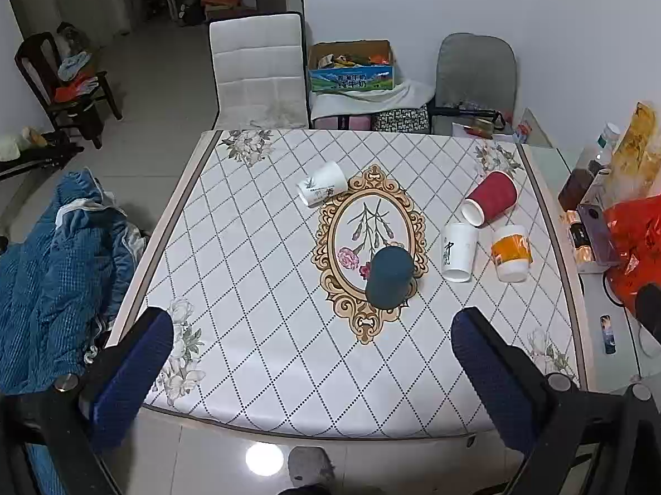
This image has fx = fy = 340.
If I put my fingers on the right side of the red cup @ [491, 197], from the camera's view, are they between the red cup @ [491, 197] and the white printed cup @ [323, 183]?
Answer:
no
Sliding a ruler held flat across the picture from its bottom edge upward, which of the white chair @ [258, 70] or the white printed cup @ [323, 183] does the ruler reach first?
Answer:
the white printed cup
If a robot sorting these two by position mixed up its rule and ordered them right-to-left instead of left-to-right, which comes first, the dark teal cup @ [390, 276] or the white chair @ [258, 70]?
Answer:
the dark teal cup
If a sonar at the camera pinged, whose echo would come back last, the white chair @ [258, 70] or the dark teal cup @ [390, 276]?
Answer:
the white chair
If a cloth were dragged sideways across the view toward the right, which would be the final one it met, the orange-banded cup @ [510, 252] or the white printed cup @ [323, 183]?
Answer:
the orange-banded cup
